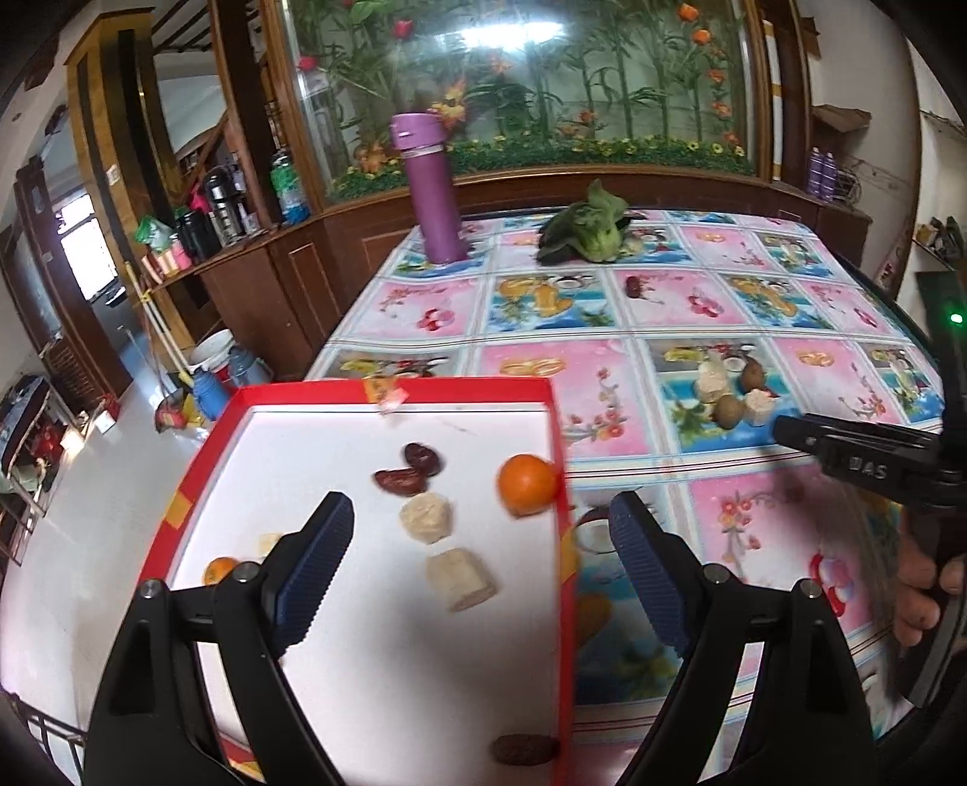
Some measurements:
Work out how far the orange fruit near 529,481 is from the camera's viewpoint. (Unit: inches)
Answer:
7.3 in
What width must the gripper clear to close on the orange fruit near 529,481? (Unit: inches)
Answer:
1.2 in
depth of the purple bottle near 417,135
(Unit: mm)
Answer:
375 mm
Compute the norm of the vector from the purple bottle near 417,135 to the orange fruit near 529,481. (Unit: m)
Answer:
0.429 m
